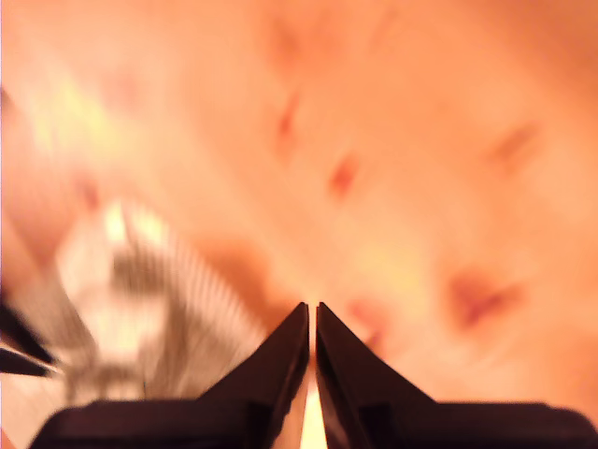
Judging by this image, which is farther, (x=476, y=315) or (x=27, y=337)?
(x=476, y=315)

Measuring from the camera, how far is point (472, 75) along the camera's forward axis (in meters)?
0.38

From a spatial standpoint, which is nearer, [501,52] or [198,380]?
[198,380]

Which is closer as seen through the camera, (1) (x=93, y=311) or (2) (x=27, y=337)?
(2) (x=27, y=337)

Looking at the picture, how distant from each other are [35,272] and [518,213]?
370mm

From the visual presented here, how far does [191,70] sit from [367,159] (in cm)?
16.7

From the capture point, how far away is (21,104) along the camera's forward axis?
0.34 m

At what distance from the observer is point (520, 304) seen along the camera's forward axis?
327mm

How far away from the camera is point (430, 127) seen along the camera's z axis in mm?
365

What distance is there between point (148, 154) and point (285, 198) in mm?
114

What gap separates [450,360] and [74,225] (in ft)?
0.96

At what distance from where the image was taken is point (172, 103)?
1.157ft

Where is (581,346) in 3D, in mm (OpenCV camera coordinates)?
(209, 92, 321)

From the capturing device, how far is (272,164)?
1.134 feet

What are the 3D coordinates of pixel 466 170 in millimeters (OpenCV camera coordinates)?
(135, -45, 356)

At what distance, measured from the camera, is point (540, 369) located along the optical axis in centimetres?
31.4

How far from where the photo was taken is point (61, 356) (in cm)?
29.0
